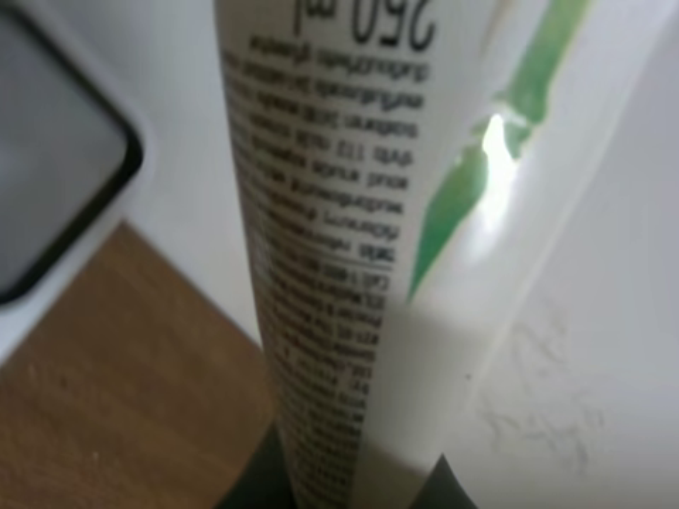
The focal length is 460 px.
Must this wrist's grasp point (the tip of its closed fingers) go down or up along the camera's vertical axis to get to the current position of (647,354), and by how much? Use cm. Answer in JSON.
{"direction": "down", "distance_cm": 2.7}

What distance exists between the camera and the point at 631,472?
1.276 ft

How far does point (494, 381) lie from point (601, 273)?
0.127m

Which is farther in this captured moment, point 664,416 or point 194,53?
point 664,416

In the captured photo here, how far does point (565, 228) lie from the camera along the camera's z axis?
228mm

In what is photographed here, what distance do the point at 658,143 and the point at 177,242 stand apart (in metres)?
0.265

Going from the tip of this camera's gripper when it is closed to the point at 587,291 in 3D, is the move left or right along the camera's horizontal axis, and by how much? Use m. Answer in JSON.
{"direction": "right", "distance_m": 0.139}

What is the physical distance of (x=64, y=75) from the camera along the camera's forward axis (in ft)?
0.536

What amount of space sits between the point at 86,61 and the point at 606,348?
315 millimetres

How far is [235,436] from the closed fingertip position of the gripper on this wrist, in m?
0.245

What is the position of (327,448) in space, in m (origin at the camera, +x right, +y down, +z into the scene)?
(-0.002, 0.027, 0.064)

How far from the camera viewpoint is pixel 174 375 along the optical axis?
281mm

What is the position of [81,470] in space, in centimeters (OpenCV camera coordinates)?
(-12.4, 10.4, 21.9)

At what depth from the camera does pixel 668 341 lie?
0.887ft

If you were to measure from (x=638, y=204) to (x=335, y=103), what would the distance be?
21.7 centimetres

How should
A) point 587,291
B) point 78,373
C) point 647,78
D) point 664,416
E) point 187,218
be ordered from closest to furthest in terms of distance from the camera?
point 647,78 → point 78,373 → point 587,291 → point 187,218 → point 664,416

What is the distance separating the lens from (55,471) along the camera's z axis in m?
0.209

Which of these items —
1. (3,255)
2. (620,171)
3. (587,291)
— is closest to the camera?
(3,255)

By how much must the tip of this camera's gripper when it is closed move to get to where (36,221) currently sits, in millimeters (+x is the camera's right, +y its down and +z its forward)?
(-103, -46, 59)

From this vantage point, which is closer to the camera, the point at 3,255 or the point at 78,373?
the point at 3,255

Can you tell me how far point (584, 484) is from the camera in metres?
0.422

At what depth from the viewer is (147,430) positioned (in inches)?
10.04

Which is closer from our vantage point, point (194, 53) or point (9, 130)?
point (9, 130)

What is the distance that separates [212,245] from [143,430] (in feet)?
0.377

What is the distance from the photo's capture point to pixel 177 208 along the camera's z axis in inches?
10.89

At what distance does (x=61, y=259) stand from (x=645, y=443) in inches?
16.26

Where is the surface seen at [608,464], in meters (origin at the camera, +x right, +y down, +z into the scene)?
(0.229, 0.178, 0.386)
